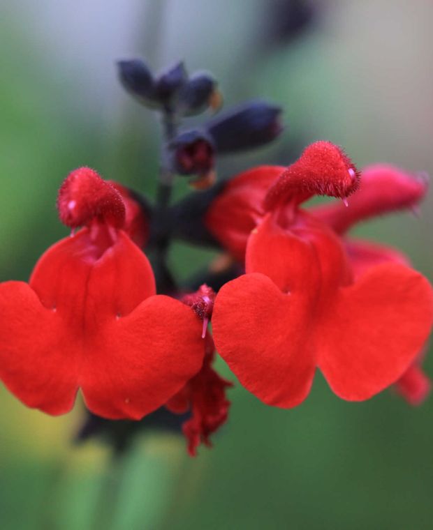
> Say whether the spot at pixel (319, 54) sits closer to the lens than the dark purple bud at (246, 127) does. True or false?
false
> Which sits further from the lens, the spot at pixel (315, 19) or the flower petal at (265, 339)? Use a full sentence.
Comparing how far the flower petal at (265, 339) and the spot at pixel (315, 19) are from the camera, the farther is the spot at pixel (315, 19).
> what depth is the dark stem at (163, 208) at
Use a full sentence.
The estimated depth of the dark stem at (163, 208) from the camera is 98 millimeters.
